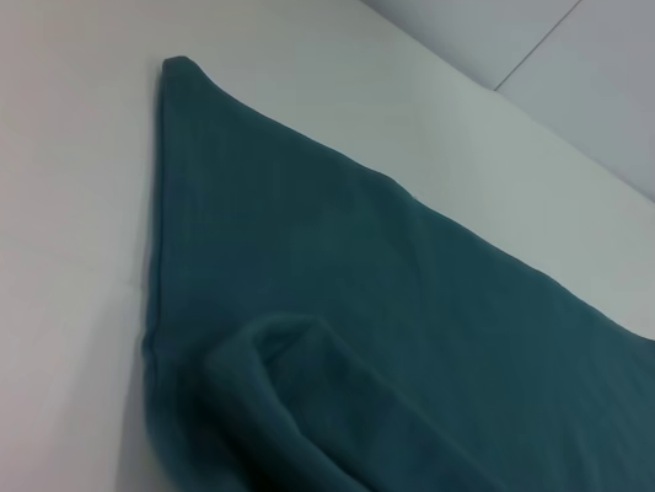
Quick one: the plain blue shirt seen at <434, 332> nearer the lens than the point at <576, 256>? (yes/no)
yes
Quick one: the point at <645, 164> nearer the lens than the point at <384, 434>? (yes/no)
no
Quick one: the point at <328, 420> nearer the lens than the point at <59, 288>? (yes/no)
no
